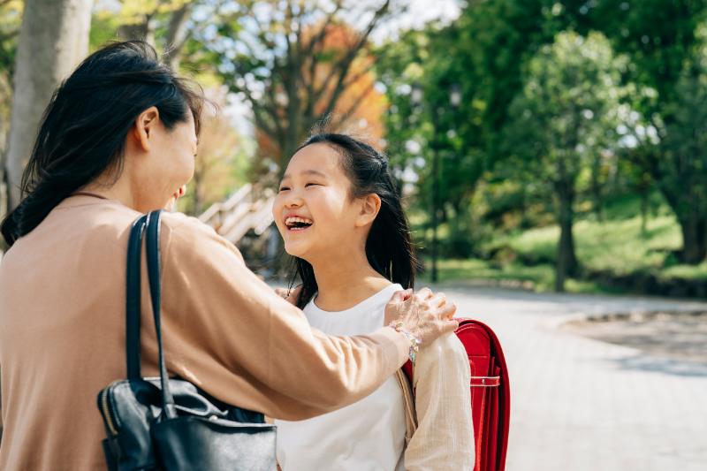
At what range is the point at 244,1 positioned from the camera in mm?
14312

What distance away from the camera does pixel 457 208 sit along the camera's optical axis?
130 ft

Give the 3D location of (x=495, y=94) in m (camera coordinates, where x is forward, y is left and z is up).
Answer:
(28.81, -5.01, 4.99)

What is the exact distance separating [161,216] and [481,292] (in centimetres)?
2266

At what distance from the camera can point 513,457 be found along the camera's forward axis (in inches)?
246

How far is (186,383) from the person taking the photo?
1.55m

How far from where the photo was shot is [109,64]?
5.80 feet

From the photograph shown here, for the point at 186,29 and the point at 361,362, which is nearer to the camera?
the point at 361,362

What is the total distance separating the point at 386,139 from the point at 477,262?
6.94 metres

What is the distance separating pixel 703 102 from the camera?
2278 cm

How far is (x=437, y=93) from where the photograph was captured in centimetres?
3356

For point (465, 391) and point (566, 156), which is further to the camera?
point (566, 156)

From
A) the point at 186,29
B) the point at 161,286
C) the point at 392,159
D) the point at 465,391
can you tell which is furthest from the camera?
the point at 392,159

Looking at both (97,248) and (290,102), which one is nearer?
(97,248)

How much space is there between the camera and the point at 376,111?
40.2 meters

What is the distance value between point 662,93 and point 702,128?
123 inches

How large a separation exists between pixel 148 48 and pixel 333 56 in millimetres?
16918

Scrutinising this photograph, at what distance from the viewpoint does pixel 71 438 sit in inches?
61.9

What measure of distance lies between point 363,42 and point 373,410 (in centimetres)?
1579

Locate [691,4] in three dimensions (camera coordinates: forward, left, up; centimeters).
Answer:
(2542, -1053, 719)

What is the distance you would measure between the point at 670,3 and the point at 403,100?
46.1ft

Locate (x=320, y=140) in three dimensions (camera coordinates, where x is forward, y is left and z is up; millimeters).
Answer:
(2615, 106, 306)

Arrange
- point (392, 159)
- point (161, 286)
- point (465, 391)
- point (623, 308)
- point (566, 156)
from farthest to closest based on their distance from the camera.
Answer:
1. point (392, 159)
2. point (566, 156)
3. point (623, 308)
4. point (465, 391)
5. point (161, 286)
